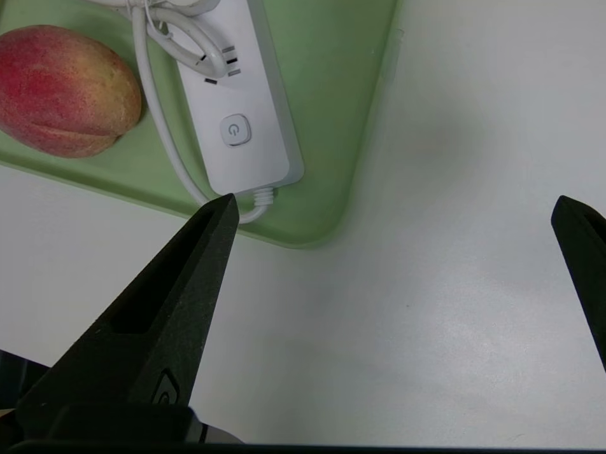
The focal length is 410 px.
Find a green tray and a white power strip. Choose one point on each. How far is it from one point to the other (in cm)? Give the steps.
Green tray: pixel (330, 28), depth ≈ 24.3 cm
White power strip: pixel (237, 103), depth ≈ 22.5 cm
Offset across the image ≈ 7.0 cm
Depth offset = 24.3 - 22.5 = 1.8 cm
Straight-line distance = √(offset across the image² + depth offset²) = √(7.0² + 1.8²) = 7.2 cm
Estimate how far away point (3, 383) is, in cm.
45.4
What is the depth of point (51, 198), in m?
0.29
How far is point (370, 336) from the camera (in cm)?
26.1
